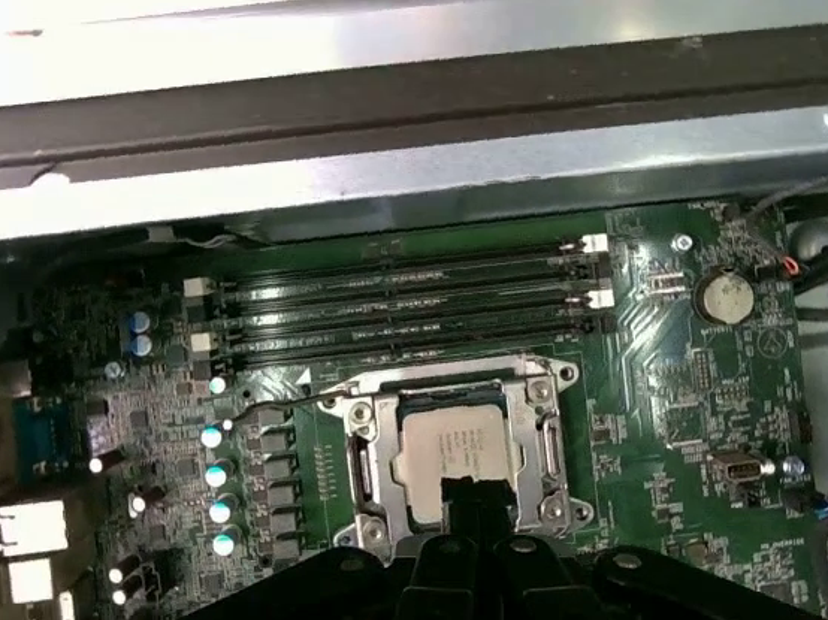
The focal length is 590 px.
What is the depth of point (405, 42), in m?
0.259
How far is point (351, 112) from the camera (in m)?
0.083
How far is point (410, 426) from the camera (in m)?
0.224
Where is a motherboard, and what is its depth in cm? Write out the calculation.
Position in the image: (597, 359)
Edge pixels: (19, 445), (802, 404)
Apparent size = sqrt((802 - 19)**2 + (445 - 404)**2) = 784 px
True size ~ 30.4 cm
Depth = focal length * true size / apparent size = 590 * 30.4 / 784 = 22.9 cm
